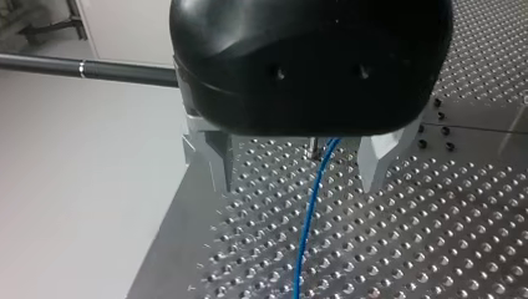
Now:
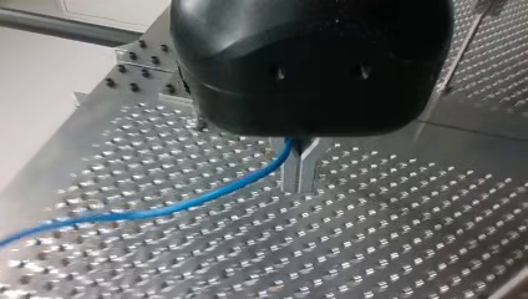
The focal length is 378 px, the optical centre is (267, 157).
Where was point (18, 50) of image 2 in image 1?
[56, 99]
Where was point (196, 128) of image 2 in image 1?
[313, 158]
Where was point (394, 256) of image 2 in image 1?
out of view
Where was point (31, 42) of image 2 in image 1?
[68, 90]
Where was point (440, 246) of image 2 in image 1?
out of view
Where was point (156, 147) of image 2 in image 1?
[283, 179]
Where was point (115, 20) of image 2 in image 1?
[145, 62]
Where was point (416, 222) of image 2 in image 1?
out of view
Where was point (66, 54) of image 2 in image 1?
[103, 98]
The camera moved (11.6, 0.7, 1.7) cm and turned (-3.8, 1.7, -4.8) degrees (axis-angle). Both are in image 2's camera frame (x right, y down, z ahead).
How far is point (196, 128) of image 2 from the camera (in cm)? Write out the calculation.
Same point in image 1: (313, 158)
Lens distortion: small
Corrected for the turn = (313, 158) rotated by (3.8, -1.7, 4.8) degrees = (303, 136)
Disparity in x = 303 - 196 = 107 px
Pixels from centre = 303 - 267 = 36 px
Depth = (focal length * move right - pixels from centre * move ahead) / disparity = (378 * 11.6 - 36 * 1.7) / 107 = (4384.8 - 61.2) / 107 = 4323.6 / 107 = 40.4 cm
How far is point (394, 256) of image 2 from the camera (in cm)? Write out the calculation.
Same point in image 1: out of view, so can't triangulate
Depth ~ 32.0 cm
